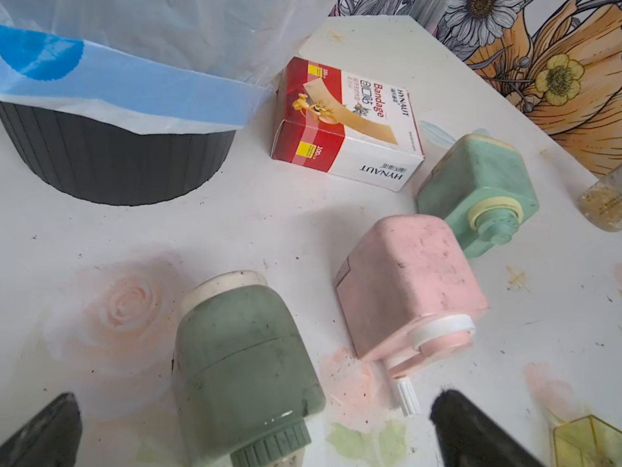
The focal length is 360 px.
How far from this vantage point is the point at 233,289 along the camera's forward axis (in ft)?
0.543

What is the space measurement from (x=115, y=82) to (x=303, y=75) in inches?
9.02

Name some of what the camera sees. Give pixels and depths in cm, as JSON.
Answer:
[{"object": "dark green sharpener", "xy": [250, 361], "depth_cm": 15.0}]

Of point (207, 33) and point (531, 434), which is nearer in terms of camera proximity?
point (207, 33)

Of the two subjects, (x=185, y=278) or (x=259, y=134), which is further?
(x=259, y=134)

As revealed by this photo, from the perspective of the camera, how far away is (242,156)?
332 mm

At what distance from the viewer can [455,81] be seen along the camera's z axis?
55.5 centimetres

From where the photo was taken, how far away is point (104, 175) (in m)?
0.230

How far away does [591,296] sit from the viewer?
1.251 feet

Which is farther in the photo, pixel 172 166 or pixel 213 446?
pixel 172 166

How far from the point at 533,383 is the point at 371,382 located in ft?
0.433

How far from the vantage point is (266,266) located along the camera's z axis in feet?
0.910

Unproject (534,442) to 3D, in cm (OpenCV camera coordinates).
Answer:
(14.6, 13.0, 27.6)

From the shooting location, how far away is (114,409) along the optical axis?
7.66 inches

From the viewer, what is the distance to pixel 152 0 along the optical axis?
0.452 feet

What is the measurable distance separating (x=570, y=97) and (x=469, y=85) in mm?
136

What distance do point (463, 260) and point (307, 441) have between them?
136 mm

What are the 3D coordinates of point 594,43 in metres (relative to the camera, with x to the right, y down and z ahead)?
(0.369, -0.238, 0.523)
